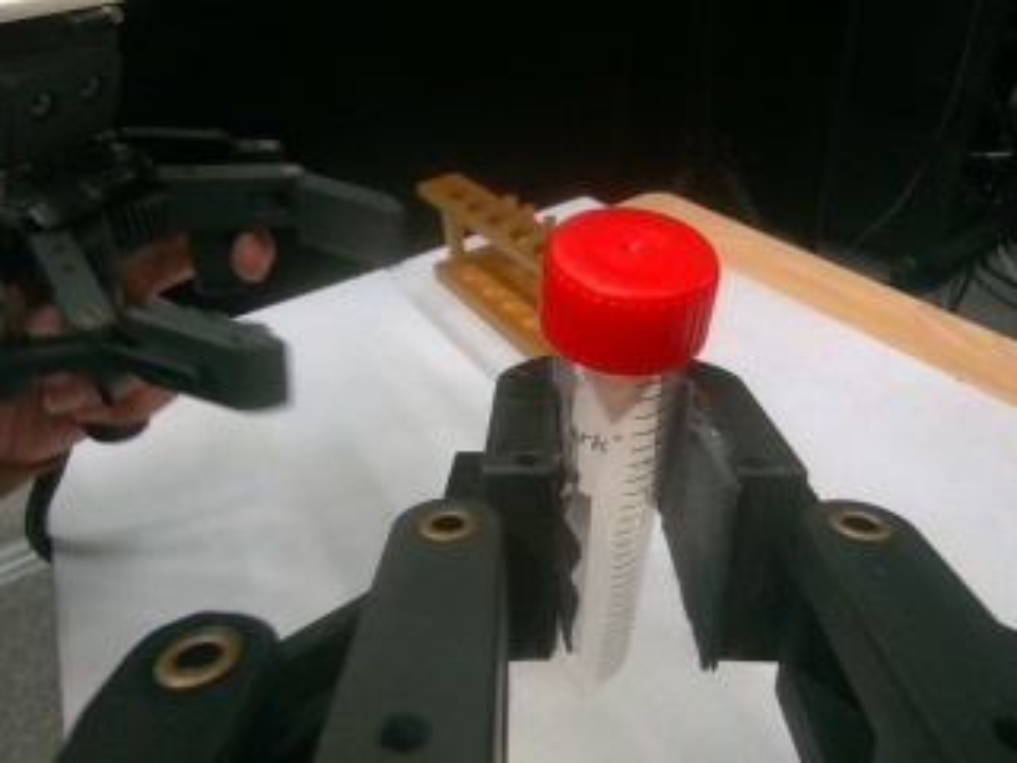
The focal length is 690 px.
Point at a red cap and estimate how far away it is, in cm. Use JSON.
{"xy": [627, 262], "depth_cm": 7.7}
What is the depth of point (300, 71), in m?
1.039
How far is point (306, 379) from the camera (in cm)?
48.8
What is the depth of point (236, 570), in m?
0.356
